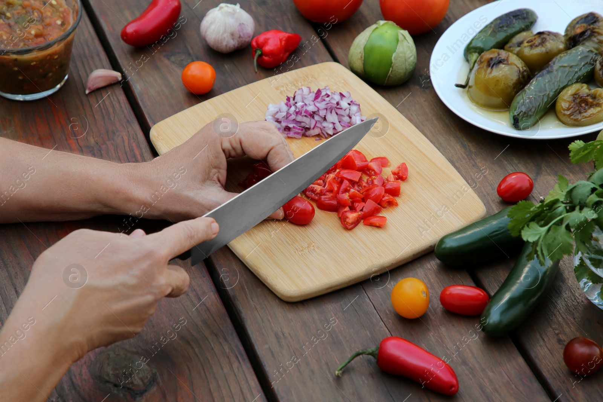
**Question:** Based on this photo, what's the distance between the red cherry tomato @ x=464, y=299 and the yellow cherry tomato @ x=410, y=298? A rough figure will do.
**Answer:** 4 cm

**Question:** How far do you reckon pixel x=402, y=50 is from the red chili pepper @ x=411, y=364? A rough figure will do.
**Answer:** 32 cm

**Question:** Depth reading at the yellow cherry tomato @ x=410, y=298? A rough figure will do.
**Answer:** 54 cm

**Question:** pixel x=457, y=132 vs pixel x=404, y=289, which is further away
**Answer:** pixel x=457, y=132

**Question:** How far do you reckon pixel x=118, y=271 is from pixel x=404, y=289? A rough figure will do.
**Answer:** 21 cm

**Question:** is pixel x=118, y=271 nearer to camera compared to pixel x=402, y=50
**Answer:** yep

